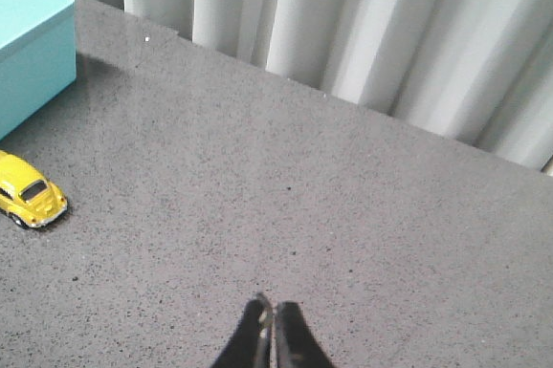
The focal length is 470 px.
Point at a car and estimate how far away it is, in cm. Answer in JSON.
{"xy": [16, 187], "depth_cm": 42.5}
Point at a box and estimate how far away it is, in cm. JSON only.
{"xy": [14, 57], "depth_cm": 46.9}
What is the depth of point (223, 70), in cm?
66.7
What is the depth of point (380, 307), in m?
0.444
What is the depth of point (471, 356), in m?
0.425
